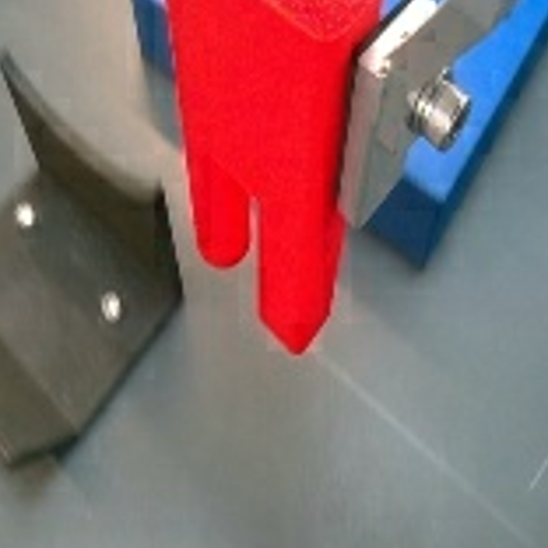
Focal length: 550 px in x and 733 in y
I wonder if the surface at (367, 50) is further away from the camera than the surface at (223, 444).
No

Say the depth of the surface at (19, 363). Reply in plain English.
11.1 inches or so.

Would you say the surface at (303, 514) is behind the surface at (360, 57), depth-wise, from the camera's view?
Yes

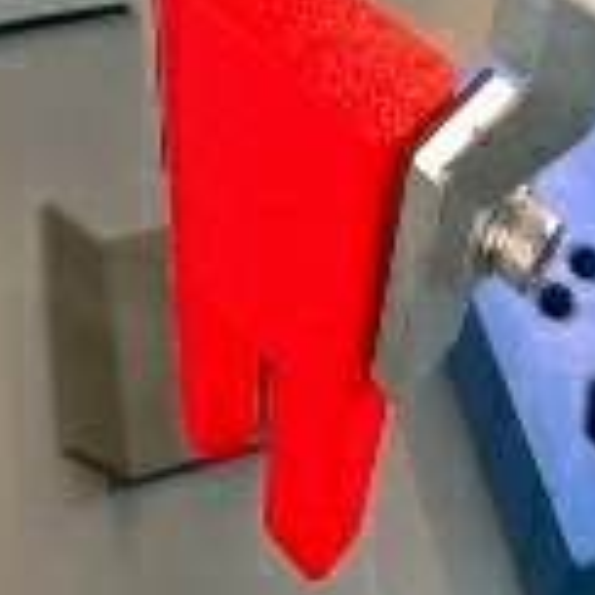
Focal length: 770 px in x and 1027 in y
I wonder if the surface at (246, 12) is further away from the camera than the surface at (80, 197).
No

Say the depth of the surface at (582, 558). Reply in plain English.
11.9 inches or so.

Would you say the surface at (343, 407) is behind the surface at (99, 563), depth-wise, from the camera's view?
No

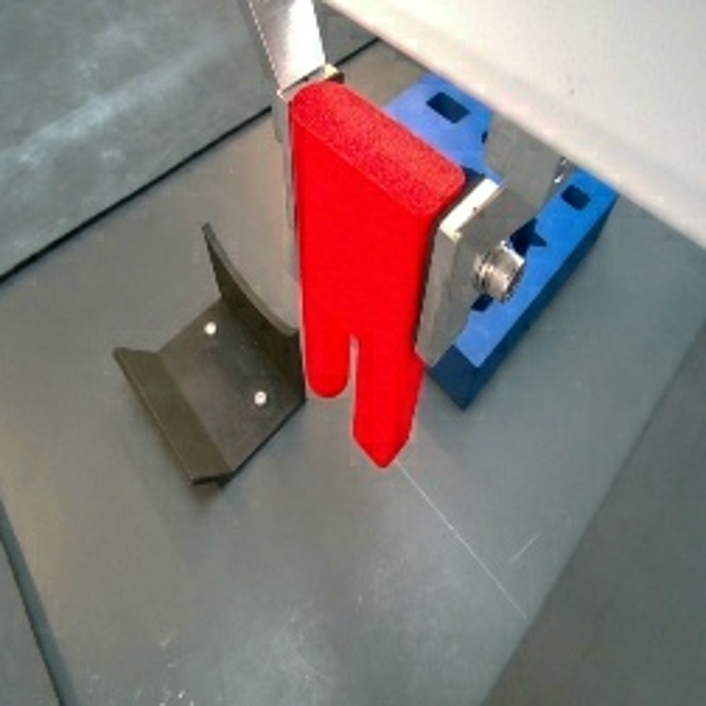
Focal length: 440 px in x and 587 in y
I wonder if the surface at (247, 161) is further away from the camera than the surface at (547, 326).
Yes

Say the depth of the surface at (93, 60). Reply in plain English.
18.3 inches or so.

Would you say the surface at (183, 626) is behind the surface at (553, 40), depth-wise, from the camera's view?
Yes

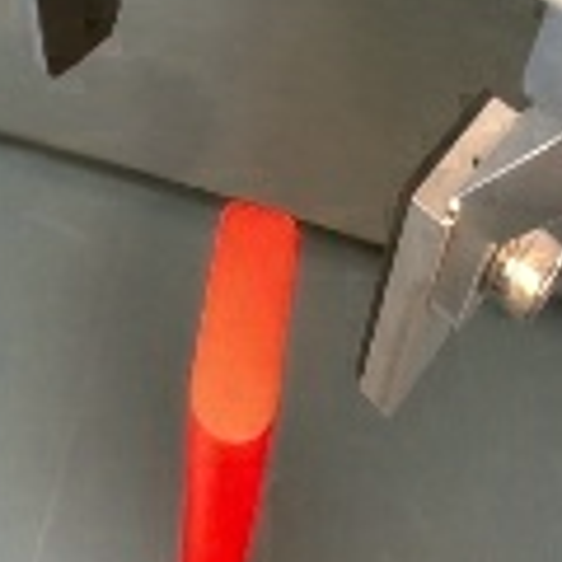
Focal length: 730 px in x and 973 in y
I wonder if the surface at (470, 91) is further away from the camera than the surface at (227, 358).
Yes

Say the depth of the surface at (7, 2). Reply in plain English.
12.2 inches or so.

